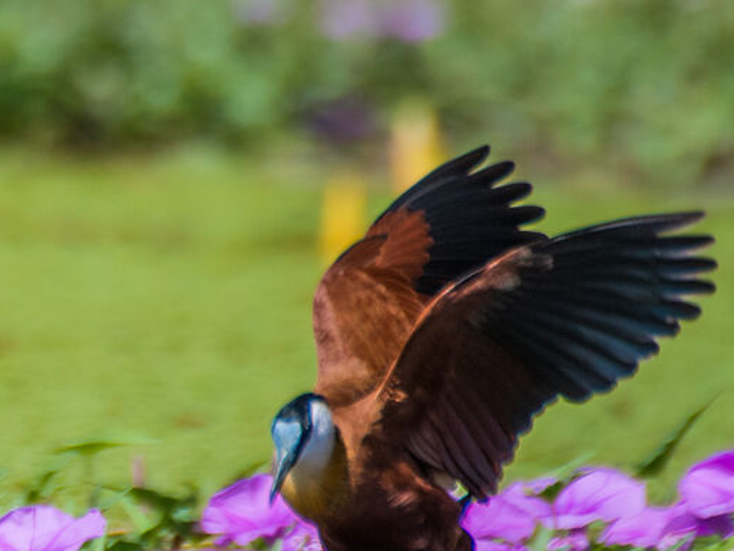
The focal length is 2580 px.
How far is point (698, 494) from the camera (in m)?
1.46
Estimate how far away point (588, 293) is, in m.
1.18
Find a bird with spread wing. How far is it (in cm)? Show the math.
Pixel: (466, 355)
Endpoints: (294, 508), (700, 213)
Span in the image = sqrt((700 - 294)^2 + (508 - 213)^2) = 502 px
True span ≈ 23.0 cm
Depth = focal length * true span / span in the image = 2580 * 23.0 / 502 = 118.2 cm
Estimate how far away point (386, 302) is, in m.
1.25
